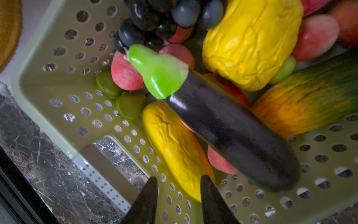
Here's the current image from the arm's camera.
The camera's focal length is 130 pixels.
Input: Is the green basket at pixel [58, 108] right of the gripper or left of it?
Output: left
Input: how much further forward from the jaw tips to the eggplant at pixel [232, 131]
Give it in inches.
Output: 0.5 in
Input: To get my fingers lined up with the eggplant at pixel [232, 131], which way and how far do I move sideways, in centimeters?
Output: 4.0 cm right
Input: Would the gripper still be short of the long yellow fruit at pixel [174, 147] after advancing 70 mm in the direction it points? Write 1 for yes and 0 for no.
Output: 0
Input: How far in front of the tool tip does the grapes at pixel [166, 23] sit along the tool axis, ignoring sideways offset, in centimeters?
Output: 4.4 cm
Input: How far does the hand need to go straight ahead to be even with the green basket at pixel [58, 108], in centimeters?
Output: 3.6 cm
